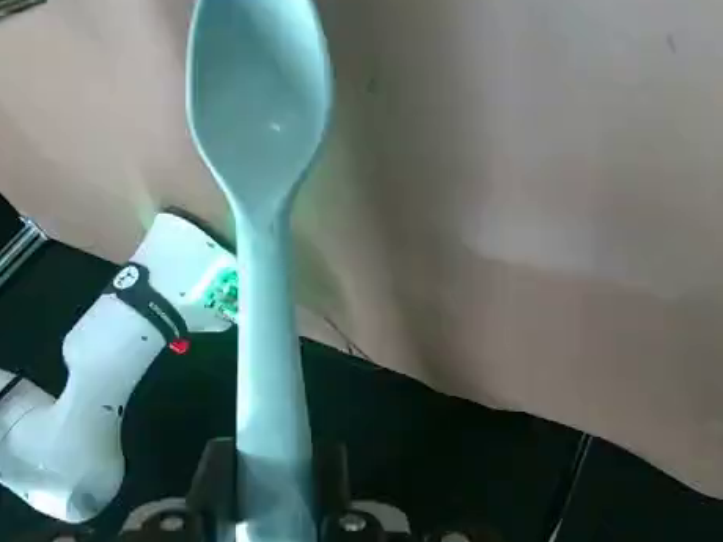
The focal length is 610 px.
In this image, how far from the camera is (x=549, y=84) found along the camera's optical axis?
401 mm

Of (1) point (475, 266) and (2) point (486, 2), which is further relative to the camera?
(1) point (475, 266)

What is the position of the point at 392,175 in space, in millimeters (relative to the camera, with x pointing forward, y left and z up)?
(550, -27, 86)

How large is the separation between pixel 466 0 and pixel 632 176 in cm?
16.5

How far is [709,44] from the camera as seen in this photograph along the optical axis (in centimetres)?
33.5

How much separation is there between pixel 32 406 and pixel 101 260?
1.830 ft

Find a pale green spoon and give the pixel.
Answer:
(261, 113)

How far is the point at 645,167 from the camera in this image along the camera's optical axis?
1.362 ft

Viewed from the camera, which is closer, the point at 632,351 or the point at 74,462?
the point at 632,351

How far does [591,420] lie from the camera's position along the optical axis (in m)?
0.72

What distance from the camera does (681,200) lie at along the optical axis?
422 millimetres

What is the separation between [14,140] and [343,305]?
25.18 inches

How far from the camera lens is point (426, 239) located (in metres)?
0.60

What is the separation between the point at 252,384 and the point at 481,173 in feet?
1.27

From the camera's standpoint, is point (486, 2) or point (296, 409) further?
point (486, 2)

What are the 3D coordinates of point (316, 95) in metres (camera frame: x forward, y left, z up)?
(0.141, 0.011, 0.041)

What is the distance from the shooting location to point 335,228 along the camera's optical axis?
0.67 meters

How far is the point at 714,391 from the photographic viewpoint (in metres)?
0.56
